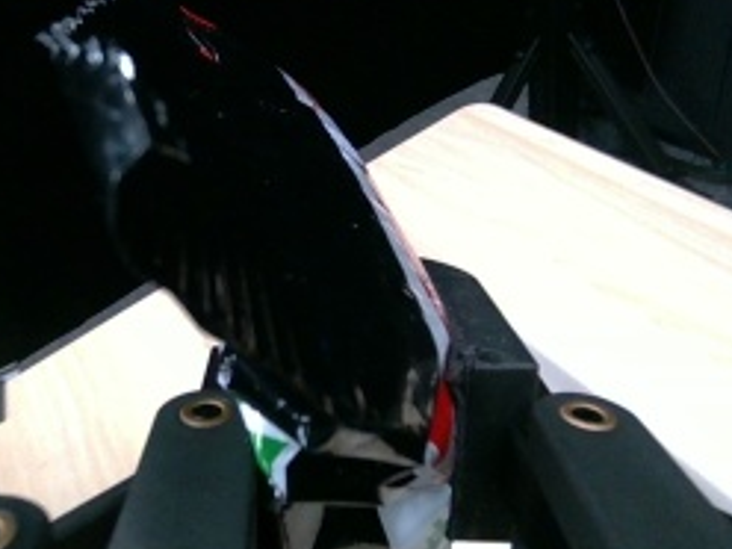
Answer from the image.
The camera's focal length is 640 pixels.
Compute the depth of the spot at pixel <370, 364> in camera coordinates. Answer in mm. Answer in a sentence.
The camera is 68 millimetres from the spot at pixel <370, 364>.
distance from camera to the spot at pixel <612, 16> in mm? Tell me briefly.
Around 1336 millimetres.
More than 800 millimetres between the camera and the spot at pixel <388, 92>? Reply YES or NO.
YES.
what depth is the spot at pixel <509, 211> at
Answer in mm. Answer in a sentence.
Its depth is about 515 millimetres.
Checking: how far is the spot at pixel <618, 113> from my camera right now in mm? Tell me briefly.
Depth: 1376 millimetres.
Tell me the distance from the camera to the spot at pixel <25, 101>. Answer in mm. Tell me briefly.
Roughly 791 millimetres.
